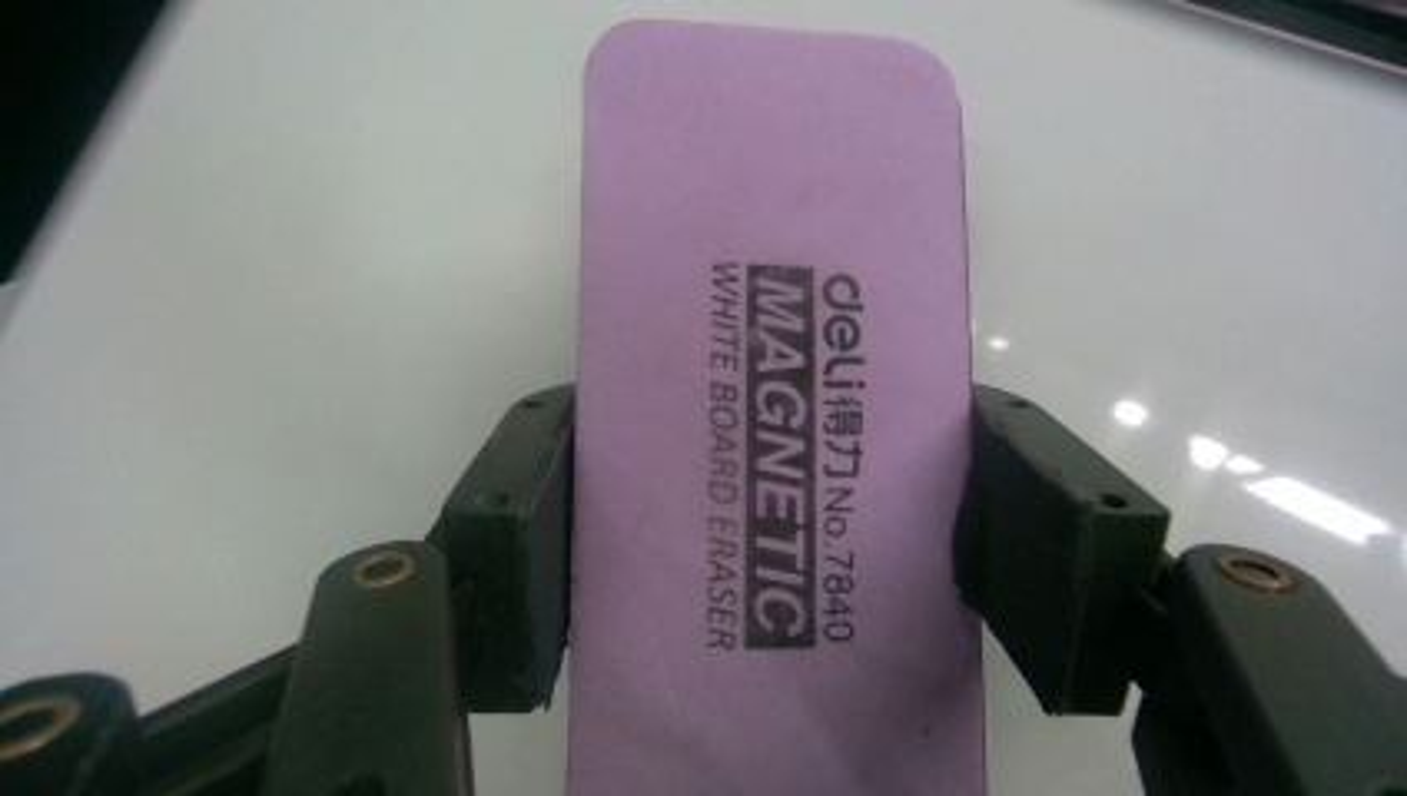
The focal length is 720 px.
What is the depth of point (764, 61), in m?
0.092
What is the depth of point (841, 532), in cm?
8.7
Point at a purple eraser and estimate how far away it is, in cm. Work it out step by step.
Pixel: (778, 671)
Edge pixels: (579, 409), (967, 409)
Apparent size = 967 − 579 = 388 px
Physical size ≈ 4.8 cm
Distance = focal length × physical size / apparent size = 720 × 4.8 / 388 = 8.9 cm
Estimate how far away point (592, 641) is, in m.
0.082
